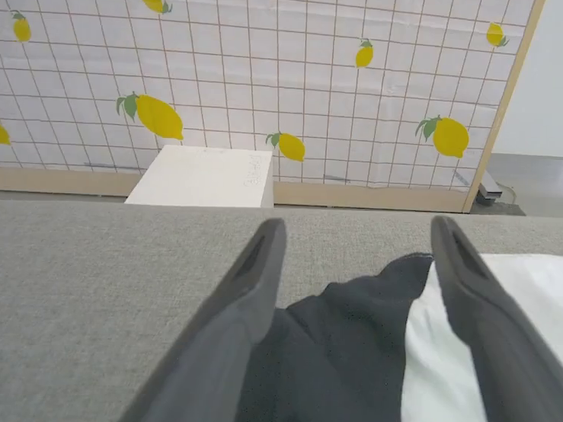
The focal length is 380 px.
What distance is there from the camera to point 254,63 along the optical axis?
27.59 inches

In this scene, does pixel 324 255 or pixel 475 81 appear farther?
pixel 475 81

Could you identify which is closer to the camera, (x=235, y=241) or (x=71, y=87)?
(x=235, y=241)

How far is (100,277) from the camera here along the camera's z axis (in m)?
0.24

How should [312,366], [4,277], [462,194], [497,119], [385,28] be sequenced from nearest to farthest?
[312,366] → [4,277] → [385,28] → [497,119] → [462,194]

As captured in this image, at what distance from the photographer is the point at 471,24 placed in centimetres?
61.7

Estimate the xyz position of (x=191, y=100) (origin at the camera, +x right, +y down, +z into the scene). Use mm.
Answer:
(-172, -215, 757)

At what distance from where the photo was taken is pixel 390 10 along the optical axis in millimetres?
619

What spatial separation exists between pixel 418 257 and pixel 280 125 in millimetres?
584

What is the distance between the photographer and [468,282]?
0.09 metres

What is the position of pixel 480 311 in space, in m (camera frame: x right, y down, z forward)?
(0.043, 0.022, 0.077)

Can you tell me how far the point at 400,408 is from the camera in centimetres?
16.0

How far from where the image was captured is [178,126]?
0.80 metres

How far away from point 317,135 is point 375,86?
0.508 ft

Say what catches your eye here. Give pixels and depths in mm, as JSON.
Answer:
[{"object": "lemon-print grid panel", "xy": [200, 34], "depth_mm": 679}, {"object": "white box", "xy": [200, 175], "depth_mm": 746}]

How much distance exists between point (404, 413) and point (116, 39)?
74.7cm

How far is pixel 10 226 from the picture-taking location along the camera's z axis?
28.7cm

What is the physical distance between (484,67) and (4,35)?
863 millimetres
